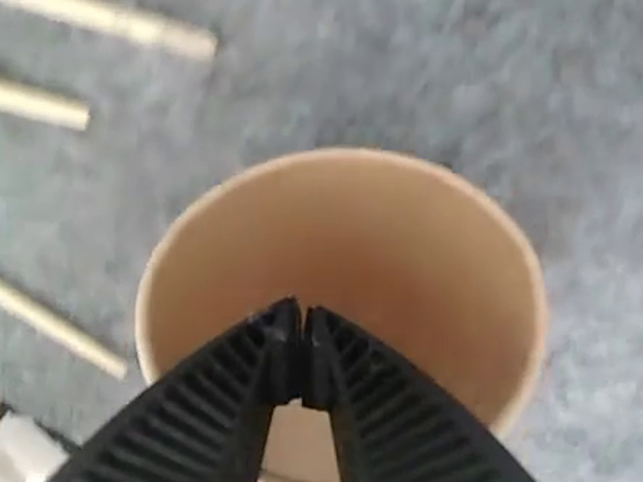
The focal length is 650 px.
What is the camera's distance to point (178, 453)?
0.092 m

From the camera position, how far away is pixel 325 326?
0.126 metres

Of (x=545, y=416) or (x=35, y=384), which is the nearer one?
(x=545, y=416)

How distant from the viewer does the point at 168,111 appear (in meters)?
0.172

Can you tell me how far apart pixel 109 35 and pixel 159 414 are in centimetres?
10.4

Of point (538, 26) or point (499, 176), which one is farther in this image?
point (499, 176)

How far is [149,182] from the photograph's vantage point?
0.185 metres

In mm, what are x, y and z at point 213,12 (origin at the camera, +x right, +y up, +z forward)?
(-26, 55, 156)

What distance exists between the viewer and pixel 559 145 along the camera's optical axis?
160 mm

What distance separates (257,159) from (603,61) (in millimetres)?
89

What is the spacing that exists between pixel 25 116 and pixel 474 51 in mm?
120

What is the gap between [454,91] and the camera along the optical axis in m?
0.157

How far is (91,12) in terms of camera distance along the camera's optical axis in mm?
157

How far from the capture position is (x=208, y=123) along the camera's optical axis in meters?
0.172

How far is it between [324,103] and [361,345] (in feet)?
0.231

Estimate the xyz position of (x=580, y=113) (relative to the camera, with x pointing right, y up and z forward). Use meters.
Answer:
(0.063, 0.031, 0.155)

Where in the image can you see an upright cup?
(351, 250)

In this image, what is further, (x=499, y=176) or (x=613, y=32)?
(x=499, y=176)
